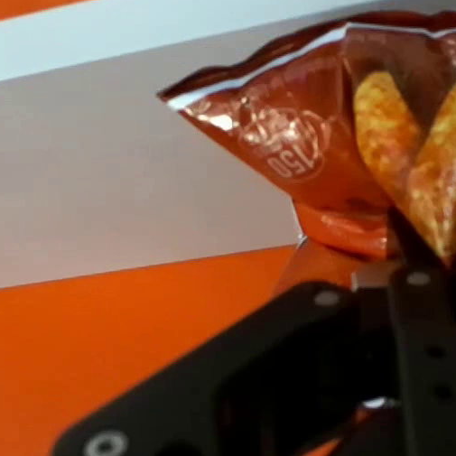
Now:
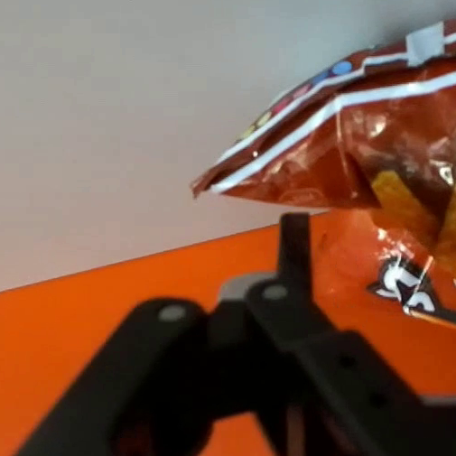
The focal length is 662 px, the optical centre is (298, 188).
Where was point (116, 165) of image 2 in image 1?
[235, 188]
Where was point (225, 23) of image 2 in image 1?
hidden
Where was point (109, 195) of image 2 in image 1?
[218, 209]
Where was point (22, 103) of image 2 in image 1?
[189, 141]
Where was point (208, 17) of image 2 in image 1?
hidden
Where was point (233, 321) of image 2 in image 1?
on the gripper
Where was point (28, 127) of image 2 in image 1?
[184, 158]
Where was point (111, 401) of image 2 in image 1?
on the gripper
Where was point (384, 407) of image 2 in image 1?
on the gripper
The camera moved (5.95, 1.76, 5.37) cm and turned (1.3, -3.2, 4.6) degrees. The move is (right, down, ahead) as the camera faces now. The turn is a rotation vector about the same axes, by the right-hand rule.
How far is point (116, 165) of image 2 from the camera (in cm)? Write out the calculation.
Same point in image 1: (235, 188)
Lens distortion: small
Corrected for the turn = (235, 188) rotated by (-1.3, 3.2, -4.6) degrees = (273, 207)
Disparity in x = 273 - 116 = 157 px
Pixels from centre = 273 - 298 = -25 px
Depth = (focal length * move right - pixels from centre * move ahead) / disparity = (662 * 5.95 - (-25) * 5.37) / 157 = (3938.9 - (-134.25)) / 157 = 4073.15 / 157 = 25.9 cm
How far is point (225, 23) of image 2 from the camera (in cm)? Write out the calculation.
Same point in image 1: hidden, so can't triangulate
Depth: about 19.1 cm
